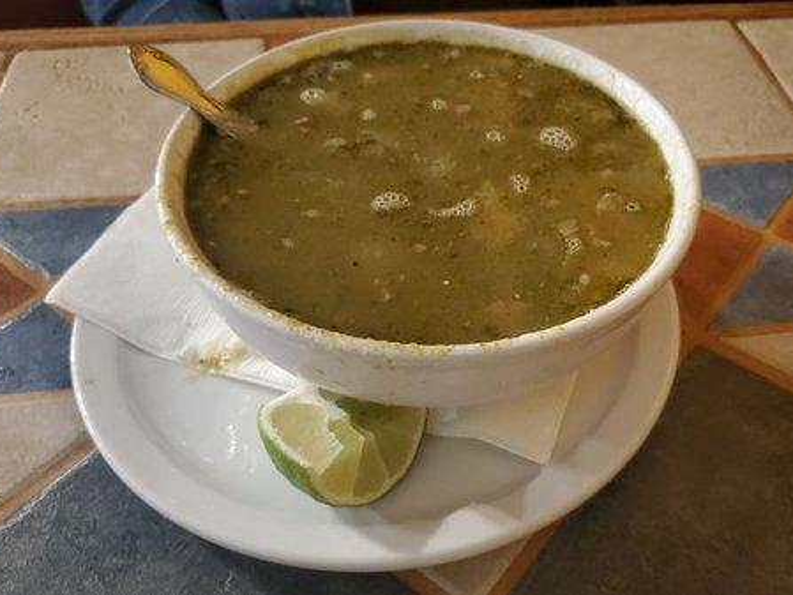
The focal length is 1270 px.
what's the real distance the lime wedge at x=339, y=444 to the green soup at x=430, y=195
A rough figure will do. Don't use digits. Nine centimetres
Need the closer of the white ceramic bowl and the metal spoon to the camera. The white ceramic bowl
Estimate how far from the lens the white paper napkin at x=200, y=334 is. A rough figure will do. Don't use digits. Forty centimetres
What's the as-the-crow-flies distance from the white ceramic plate at x=391, y=534 to the metal spoon at x=186, y=90? A rough figure will do. Don't use digits. Sixteen centimetres
What's the depth of the green soup in this frame? A rough figure will do. Don't use digits. Thirty-nine centimetres
How far does the camera sit from the lime wedge? A rough figure will do. Don't use digits. Thirty-five centimetres
Which is the more distant of the white ceramic plate and the point at x=772, y=202? The point at x=772, y=202
please estimate depth for the point at x=366, y=444
A rough figure will do. Don't use digits. Thirty-five centimetres
